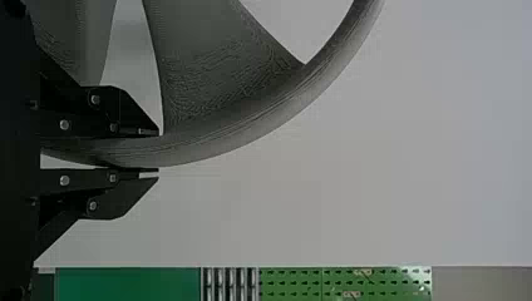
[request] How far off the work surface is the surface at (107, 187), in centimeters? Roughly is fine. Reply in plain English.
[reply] Relative to the work surface, the height of the surface at (107, 187) is 21 cm.
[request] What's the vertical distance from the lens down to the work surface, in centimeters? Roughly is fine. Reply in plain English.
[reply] The camera is 32 cm above the work surface.
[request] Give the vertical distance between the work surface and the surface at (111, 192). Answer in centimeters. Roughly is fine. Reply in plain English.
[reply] Relative to the work surface, the height of the surface at (111, 192) is 21 cm.
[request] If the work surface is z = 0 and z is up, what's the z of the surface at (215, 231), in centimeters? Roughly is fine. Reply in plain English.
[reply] Relative to the work surface, the height of the surface at (215, 231) is 0 cm.
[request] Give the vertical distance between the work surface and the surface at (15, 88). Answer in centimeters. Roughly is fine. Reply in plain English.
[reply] Relative to the work surface, the height of the surface at (15, 88) is 25 cm.
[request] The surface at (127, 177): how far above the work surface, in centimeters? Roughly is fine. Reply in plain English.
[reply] The surface at (127, 177) is 20 cm above the work surface.
